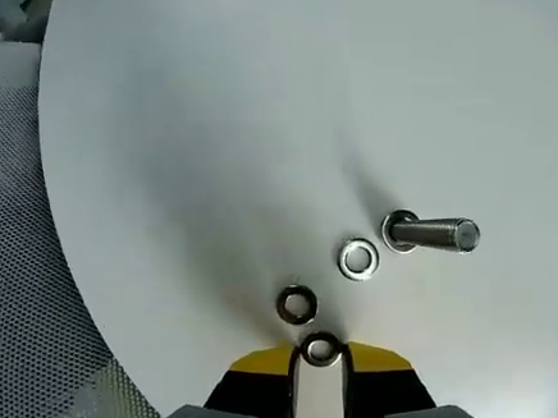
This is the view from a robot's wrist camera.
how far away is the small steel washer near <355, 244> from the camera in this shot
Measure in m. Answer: 0.121
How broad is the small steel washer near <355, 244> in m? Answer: 0.019
